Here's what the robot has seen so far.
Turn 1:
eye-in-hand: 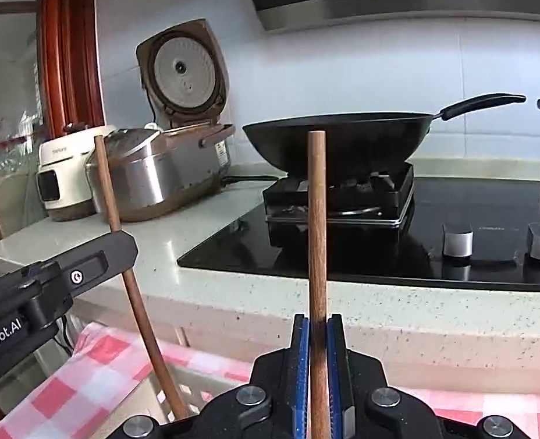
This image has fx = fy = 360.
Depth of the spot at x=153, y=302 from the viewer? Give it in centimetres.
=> 40.8 centimeters
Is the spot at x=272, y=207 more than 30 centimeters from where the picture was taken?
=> Yes
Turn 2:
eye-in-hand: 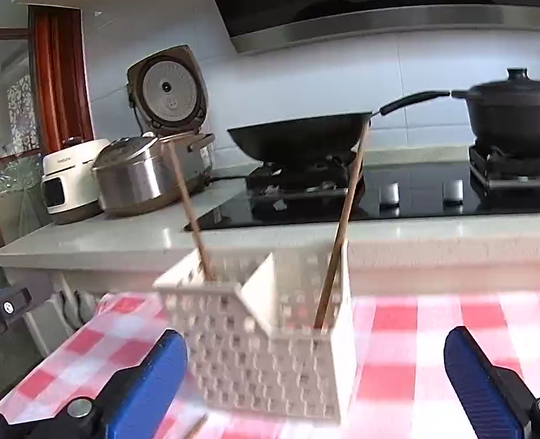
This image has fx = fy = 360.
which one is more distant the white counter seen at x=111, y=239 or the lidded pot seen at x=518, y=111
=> The white counter
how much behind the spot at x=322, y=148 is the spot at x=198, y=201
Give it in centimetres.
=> 20.7 centimeters
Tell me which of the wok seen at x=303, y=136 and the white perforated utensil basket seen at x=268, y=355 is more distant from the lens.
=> The wok
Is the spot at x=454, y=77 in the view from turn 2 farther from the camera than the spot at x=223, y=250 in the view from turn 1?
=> Yes
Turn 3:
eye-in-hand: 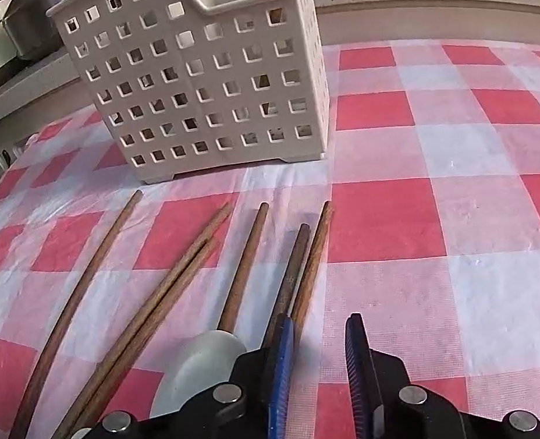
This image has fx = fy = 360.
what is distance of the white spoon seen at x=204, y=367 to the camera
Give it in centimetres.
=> 12.3 centimeters
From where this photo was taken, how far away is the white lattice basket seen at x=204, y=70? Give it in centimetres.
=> 18.6 centimeters
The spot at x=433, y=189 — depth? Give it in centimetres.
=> 17.9 centimeters
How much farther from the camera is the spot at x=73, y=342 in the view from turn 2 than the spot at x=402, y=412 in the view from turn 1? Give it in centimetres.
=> 42.9 centimeters
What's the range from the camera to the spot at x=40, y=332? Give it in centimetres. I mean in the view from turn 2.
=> 91.7 centimeters
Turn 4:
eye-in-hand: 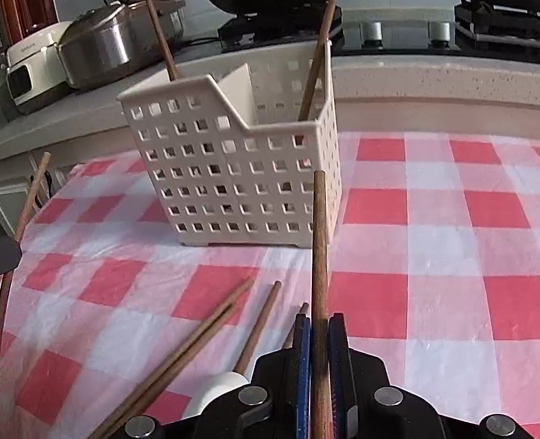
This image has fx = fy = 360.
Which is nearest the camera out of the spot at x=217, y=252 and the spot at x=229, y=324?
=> The spot at x=229, y=324
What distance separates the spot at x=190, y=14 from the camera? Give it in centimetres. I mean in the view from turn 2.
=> 102.6 centimeters
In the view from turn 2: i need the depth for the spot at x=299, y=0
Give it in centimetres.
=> 78.0 centimeters
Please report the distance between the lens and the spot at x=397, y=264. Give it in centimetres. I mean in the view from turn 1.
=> 37.6 centimeters
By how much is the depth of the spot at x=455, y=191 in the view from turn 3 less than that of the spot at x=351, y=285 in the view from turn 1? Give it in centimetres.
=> 17.9 centimeters
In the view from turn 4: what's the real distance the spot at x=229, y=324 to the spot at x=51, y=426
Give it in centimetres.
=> 15.8 centimeters
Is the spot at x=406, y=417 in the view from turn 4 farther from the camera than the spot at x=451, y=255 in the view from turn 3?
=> No
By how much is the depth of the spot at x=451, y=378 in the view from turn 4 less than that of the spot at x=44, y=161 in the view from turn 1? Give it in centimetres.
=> 64.7 centimeters
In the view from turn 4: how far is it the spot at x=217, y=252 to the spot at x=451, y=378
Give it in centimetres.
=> 20.9 centimeters
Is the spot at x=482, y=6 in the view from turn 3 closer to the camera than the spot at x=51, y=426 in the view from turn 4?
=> No
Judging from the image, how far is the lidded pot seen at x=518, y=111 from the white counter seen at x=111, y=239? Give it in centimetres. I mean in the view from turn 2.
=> 81.1 centimeters
